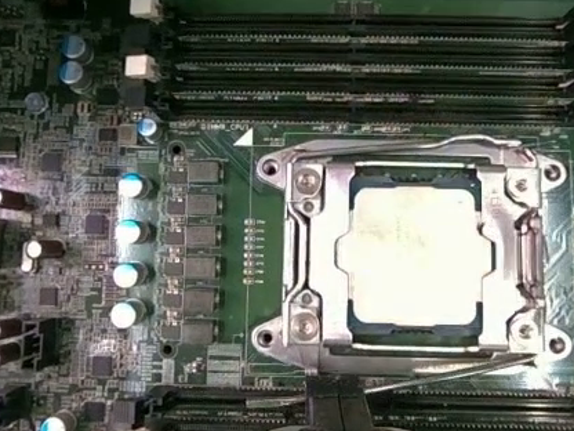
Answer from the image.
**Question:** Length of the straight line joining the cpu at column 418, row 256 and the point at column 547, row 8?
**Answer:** Around 0.097 m, point to point.

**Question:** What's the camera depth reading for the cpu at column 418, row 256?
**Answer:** Roughly 0.172 m from the viewpoint.

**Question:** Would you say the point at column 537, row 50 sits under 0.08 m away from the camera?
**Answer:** No.

